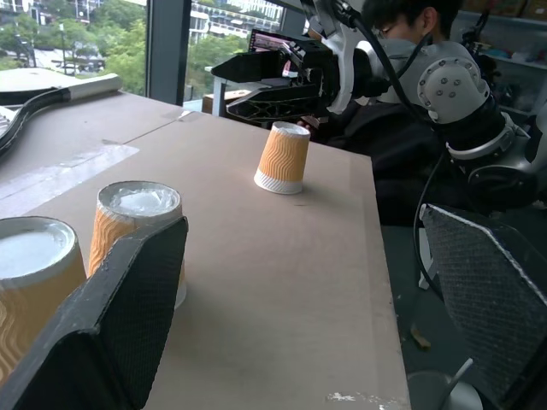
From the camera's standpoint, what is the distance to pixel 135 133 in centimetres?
53.8

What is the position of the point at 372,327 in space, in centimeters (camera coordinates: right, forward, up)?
(8.2, 28.5, -10.3)

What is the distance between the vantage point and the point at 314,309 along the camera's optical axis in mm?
291

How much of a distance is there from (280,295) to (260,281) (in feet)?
0.075

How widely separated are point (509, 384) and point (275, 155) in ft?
1.287

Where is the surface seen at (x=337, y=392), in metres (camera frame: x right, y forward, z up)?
(0.042, 0.227, -0.126)

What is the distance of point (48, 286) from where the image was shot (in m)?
0.162

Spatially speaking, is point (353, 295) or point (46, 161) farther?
point (46, 161)

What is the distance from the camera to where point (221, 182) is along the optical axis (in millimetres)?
460

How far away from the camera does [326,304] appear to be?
0.982 ft

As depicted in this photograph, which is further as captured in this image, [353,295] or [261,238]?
[261,238]

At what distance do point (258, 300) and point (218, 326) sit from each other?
45 millimetres

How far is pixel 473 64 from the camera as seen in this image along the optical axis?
31.8cm

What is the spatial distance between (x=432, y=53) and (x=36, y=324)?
1.232 ft

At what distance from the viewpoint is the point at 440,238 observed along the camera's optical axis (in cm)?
9.2

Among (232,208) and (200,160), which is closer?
(232,208)

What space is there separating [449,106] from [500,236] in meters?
0.310

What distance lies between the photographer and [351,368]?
24.6 centimetres

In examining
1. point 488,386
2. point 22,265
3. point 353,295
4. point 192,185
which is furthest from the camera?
point 192,185

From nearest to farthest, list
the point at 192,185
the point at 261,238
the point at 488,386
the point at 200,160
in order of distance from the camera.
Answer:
the point at 488,386 < the point at 261,238 < the point at 192,185 < the point at 200,160

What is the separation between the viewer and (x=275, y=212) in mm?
422

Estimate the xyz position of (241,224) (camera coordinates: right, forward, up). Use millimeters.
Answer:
(-38, 382, -21)

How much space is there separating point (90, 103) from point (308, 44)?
0.473 m
